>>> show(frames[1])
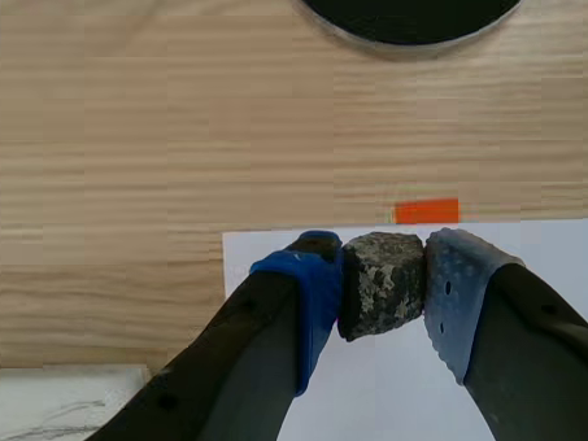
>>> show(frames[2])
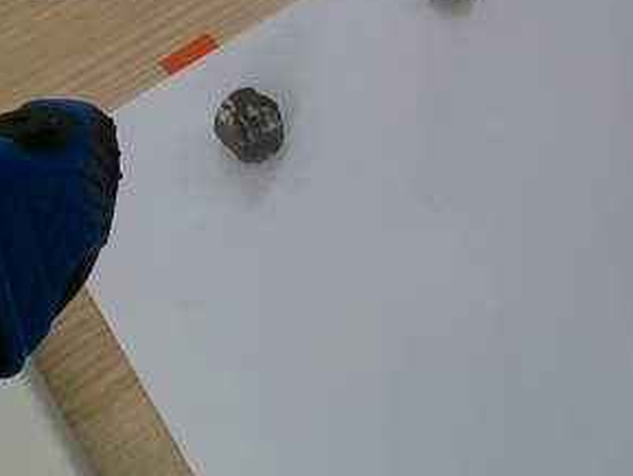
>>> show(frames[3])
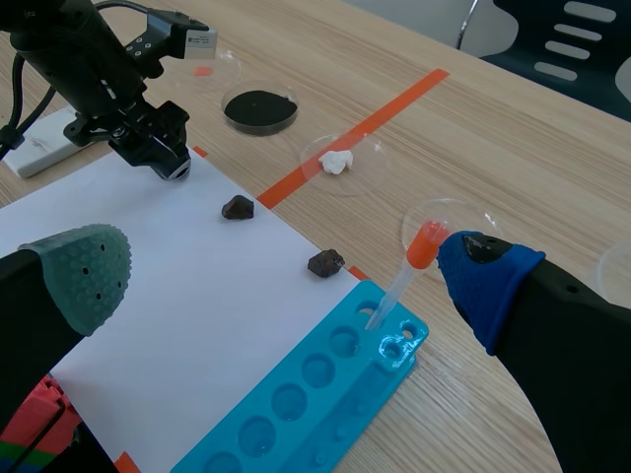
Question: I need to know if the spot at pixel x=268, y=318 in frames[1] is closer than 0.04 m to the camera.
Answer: no

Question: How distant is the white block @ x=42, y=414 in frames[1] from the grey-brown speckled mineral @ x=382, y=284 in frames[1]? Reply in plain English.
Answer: Going straight from the grey-brown speckled mineral @ x=382, y=284 in frames[1] to the white block @ x=42, y=414 in frames[1] covers 0.111 m.

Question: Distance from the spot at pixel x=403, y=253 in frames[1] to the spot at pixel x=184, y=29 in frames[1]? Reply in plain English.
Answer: The distance of the spot at pixel x=184, y=29 in frames[1] from the spot at pixel x=403, y=253 in frames[1] is about 0.097 m.

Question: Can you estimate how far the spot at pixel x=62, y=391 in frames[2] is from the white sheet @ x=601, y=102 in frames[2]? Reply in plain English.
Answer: Between the white sheet @ x=601, y=102 in frames[2] and the spot at pixel x=62, y=391 in frames[2], the distance is 0.190 m.

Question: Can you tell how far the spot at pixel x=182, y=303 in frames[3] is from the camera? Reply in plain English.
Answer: The picture puts the spot at pixel x=182, y=303 in frames[3] at a depth of 0.306 m.

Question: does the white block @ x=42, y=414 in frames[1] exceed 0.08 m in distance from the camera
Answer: yes

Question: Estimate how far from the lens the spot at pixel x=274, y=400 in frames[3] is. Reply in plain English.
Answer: The distance between the lens and the spot at pixel x=274, y=400 in frames[3] is 0.246 m.

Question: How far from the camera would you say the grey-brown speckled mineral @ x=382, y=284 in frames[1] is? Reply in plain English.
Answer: The picture puts the grey-brown speckled mineral @ x=382, y=284 in frames[1] at a depth of 0.136 m.

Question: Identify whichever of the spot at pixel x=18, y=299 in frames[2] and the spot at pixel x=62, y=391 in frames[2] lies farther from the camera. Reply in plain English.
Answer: Between the spot at pixel x=62, y=391 in frames[2] and the spot at pixel x=18, y=299 in frames[2], the one that lies farther from the camera is the spot at pixel x=62, y=391 in frames[2].

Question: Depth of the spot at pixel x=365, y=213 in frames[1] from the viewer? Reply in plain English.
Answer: The spot at pixel x=365, y=213 in frames[1] appears at a camera distance of 0.160 m.

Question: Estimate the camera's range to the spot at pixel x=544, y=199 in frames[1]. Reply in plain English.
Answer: The spot at pixel x=544, y=199 in frames[1] has a depth from the camera of 0.154 m.

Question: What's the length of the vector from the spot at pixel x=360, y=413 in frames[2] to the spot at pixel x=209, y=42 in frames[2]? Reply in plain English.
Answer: From the spot at pixel x=360, y=413 in frames[2] to the spot at pixel x=209, y=42 in frames[2] it is 0.137 m.

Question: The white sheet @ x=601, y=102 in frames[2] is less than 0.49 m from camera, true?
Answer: yes

